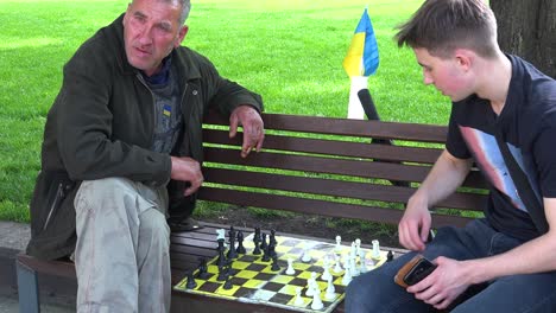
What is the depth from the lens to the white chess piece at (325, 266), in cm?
359.2
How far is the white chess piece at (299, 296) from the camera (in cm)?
335.1
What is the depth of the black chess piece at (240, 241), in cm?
388.3
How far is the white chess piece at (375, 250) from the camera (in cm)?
382.0
